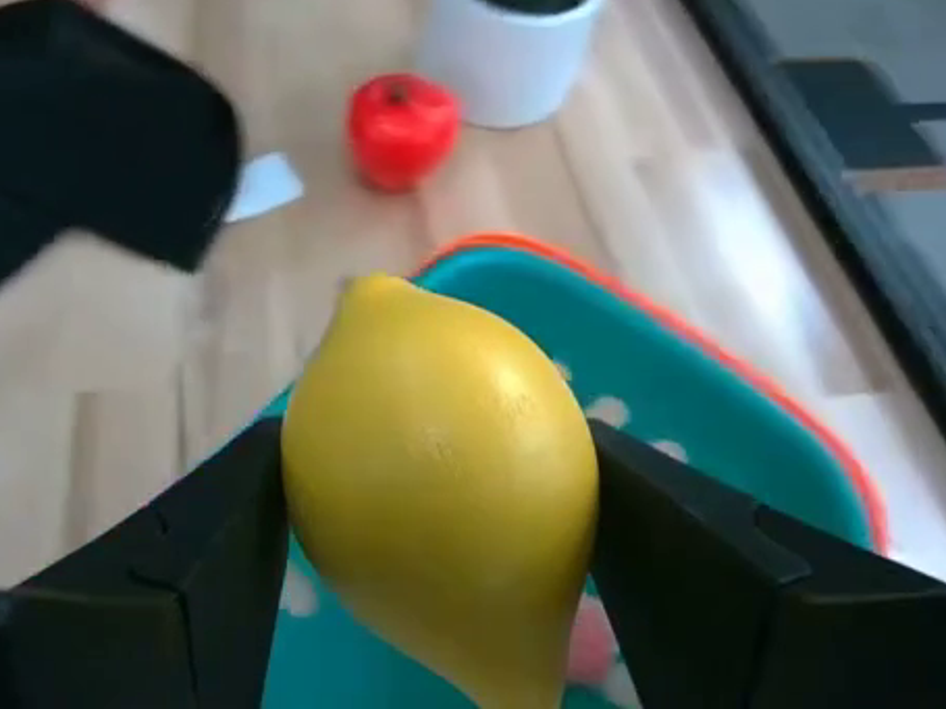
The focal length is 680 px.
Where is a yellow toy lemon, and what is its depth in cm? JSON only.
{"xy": [439, 468], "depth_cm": 8.0}
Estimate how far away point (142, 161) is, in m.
0.345
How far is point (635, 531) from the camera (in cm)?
8.5
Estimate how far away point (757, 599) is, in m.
0.063
